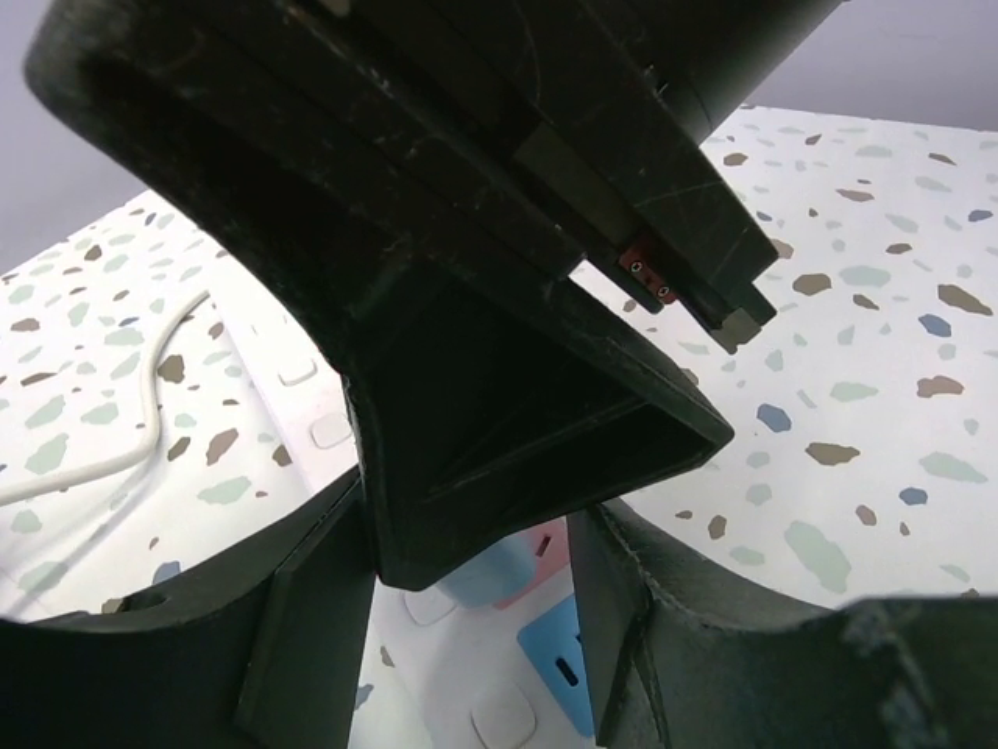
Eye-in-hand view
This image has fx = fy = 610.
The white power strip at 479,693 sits 9 cm from the gripper's fingertips.
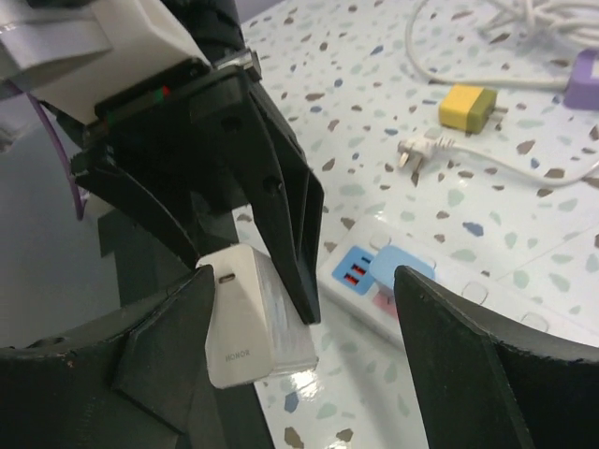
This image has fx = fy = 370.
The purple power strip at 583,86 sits 35 cm from the gripper's fingertips.
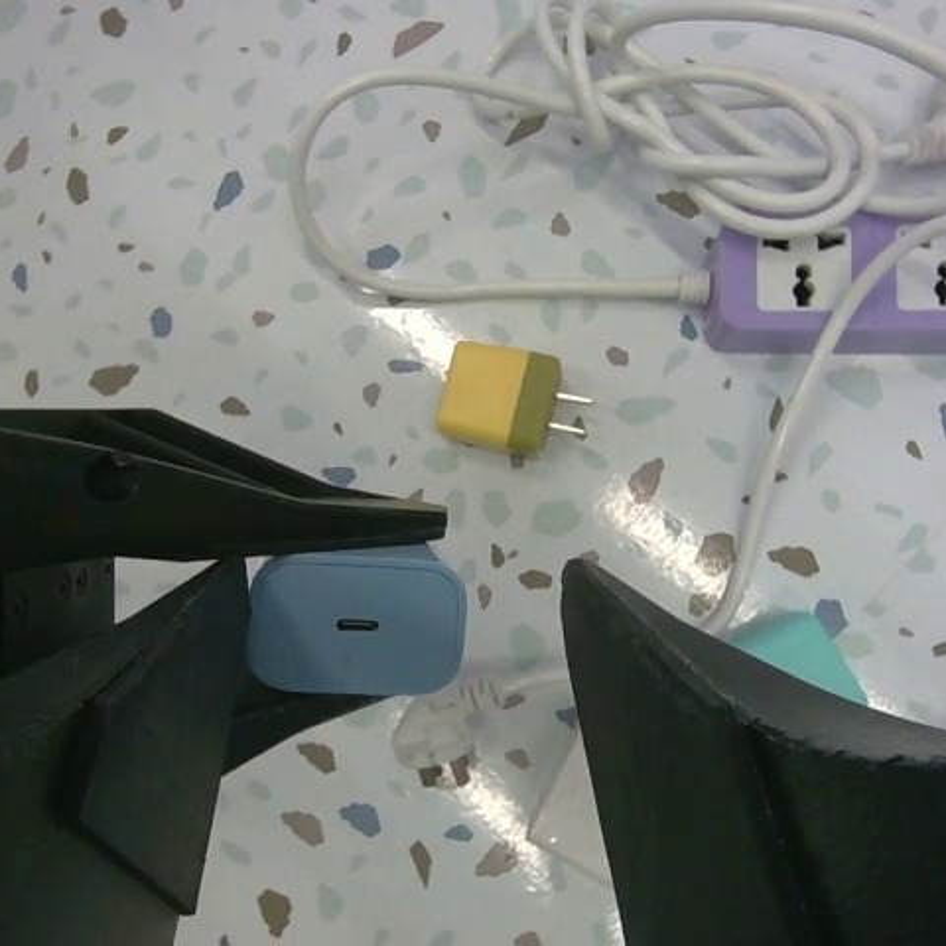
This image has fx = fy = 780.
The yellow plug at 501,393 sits 18 cm from the gripper's fingertips.
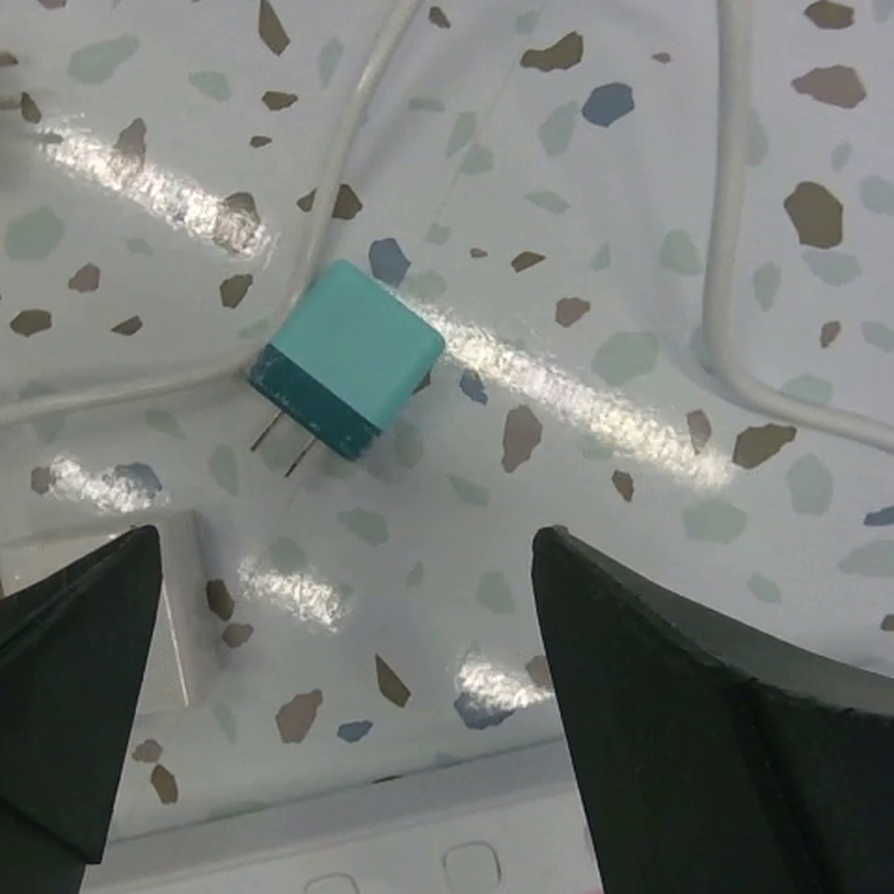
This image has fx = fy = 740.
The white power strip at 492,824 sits 11 cm from the gripper's fingertips.
